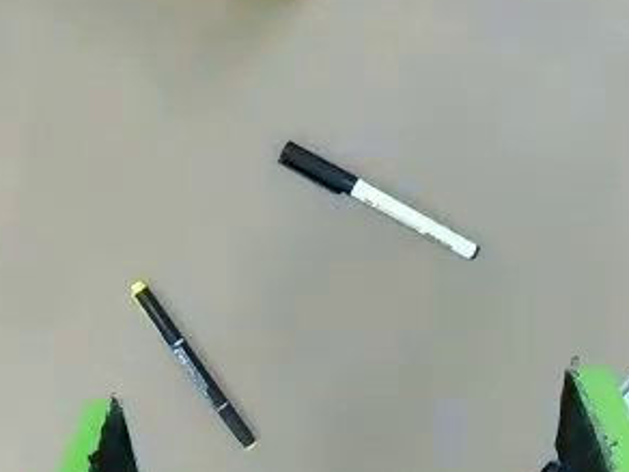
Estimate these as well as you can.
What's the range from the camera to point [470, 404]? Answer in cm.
49.0 cm
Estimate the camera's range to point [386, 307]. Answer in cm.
48.7 cm
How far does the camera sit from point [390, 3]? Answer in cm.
46.4 cm
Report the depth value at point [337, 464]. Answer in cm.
50.3 cm
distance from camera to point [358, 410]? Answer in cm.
49.7 cm
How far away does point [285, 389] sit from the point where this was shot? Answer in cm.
50.0 cm
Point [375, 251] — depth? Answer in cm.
48.3 cm
